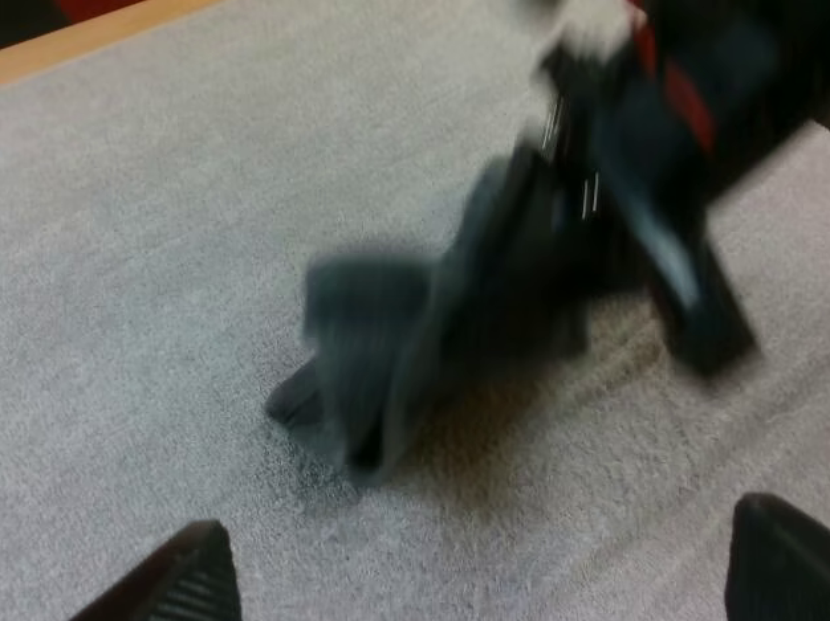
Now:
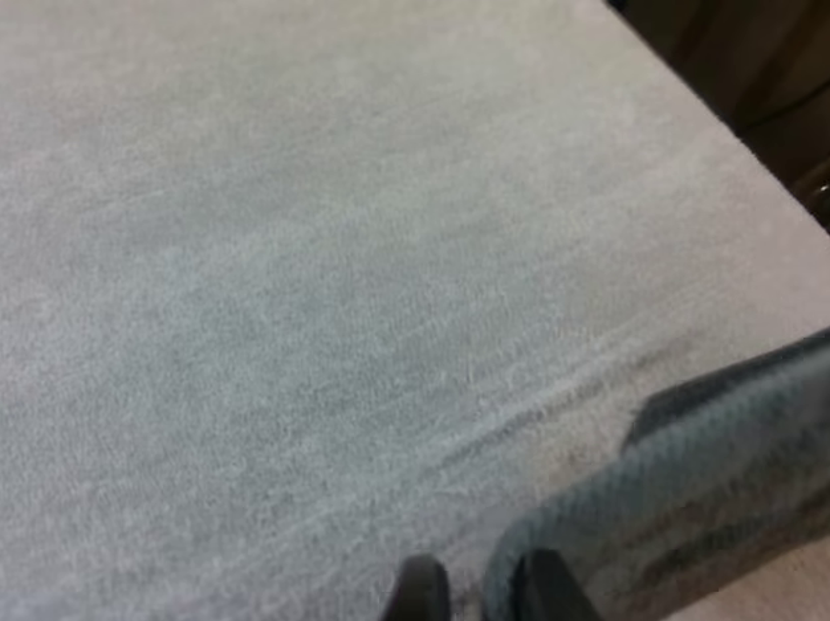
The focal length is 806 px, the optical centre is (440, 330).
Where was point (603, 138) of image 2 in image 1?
hidden
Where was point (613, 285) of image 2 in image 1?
hidden
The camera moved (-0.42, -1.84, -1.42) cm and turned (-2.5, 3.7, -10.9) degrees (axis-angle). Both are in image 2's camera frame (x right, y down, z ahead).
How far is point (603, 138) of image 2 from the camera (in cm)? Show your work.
Match in image 1: hidden, so can't triangulate
Depth ~ 49.1 cm
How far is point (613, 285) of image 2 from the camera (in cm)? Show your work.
Match in image 1: hidden, so can't triangulate
Depth ~ 43.4 cm
